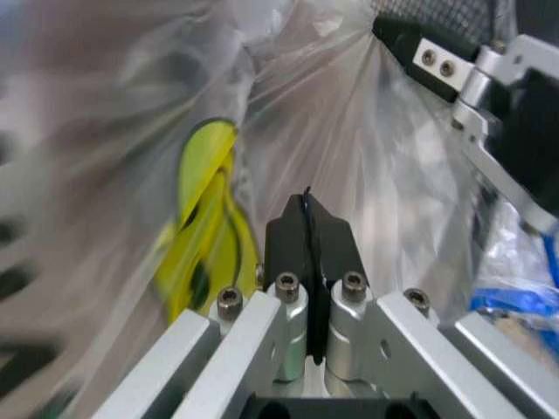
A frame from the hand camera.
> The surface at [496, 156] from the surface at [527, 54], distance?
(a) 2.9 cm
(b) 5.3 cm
a
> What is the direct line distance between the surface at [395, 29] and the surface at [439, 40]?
2.5 cm
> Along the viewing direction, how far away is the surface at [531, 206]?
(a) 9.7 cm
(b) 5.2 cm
a
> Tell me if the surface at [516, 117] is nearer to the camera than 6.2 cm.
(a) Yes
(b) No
b
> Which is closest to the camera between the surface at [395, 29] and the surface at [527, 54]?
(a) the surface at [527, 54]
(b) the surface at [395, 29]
a
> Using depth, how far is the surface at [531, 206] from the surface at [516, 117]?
2.6 cm
